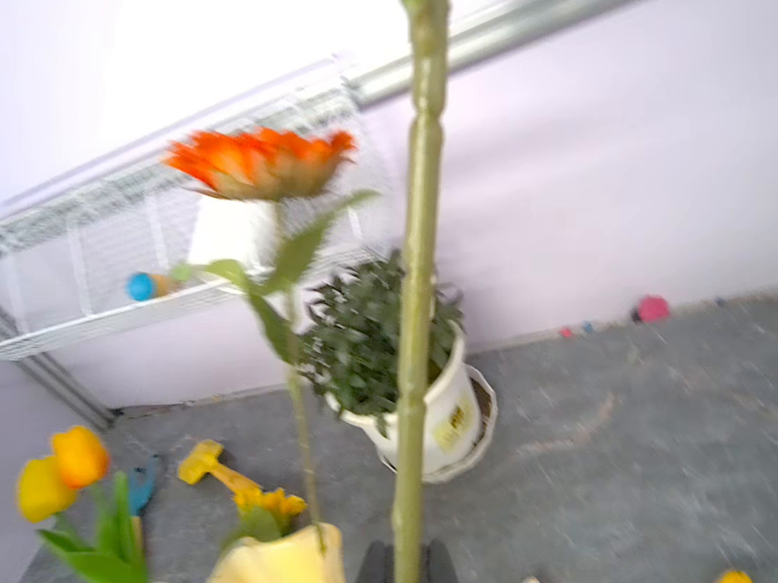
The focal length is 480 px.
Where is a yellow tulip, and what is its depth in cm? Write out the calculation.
Location: (44, 495)
Endpoints: (24, 466), (55, 513)
Apparent size = √((55 − 24)² + (513 − 466)²) = 56 px
Actual size ≈ 4.2 cm
Depth = focal length × actual size / apparent size = 480 × 4.2 / 56 = 36.0 cm
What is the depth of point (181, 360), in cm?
81.6
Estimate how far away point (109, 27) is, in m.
0.468
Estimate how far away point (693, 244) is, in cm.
55.4
